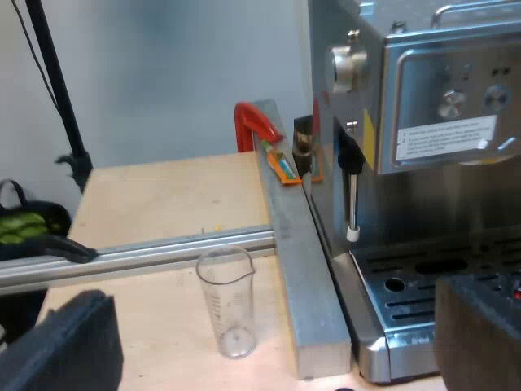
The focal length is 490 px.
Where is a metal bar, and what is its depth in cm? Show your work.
Pixel: (26, 274)
Endpoints: (134, 245), (138, 273)
Size in the image = √((138 - 134)² + (273 - 245)²) = 28 px
True size ≈ 3.6 cm
Depth = focal length · true size / size in the image = 490 · 3.6 / 28 = 63.0 cm
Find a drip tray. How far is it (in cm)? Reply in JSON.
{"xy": [400, 273], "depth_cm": 50.8}
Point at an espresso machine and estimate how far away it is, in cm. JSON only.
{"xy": [415, 203], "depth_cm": 52.1}
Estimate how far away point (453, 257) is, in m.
0.523
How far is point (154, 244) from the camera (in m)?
0.621
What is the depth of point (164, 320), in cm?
55.7
